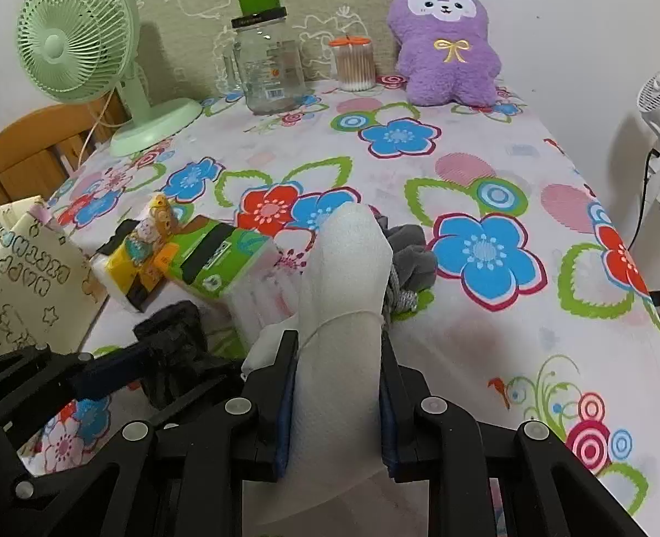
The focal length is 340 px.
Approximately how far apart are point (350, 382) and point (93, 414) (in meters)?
0.179

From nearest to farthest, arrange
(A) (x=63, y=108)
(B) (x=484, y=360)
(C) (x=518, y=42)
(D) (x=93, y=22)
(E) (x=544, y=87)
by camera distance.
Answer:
(B) (x=484, y=360), (D) (x=93, y=22), (C) (x=518, y=42), (E) (x=544, y=87), (A) (x=63, y=108)

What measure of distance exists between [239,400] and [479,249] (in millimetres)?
177

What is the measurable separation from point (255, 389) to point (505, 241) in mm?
187

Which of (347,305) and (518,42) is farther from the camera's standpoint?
(518,42)

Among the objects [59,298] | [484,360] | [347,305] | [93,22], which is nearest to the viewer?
[347,305]

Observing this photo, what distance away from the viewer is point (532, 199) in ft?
0.749

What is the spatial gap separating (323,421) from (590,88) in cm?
66.9

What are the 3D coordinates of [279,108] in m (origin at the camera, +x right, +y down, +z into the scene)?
(-0.066, -0.207, 0.401)

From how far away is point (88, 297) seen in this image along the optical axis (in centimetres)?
20.2

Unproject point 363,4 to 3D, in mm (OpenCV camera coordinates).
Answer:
(49, -396, 395)

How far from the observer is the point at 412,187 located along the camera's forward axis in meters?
0.256

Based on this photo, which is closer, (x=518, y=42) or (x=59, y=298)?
(x=59, y=298)

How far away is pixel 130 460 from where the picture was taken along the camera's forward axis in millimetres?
56

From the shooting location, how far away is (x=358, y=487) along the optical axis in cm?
12.4

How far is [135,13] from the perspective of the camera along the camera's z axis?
0.901ft

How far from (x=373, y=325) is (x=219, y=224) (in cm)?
16.2

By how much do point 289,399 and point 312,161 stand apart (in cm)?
25.8

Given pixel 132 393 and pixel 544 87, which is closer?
pixel 132 393

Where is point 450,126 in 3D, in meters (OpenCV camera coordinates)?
(0.128, -0.150, 0.322)

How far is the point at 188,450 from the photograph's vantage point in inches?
2.45

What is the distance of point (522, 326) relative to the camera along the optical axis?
16.1cm

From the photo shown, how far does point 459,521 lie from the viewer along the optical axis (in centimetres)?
4.4
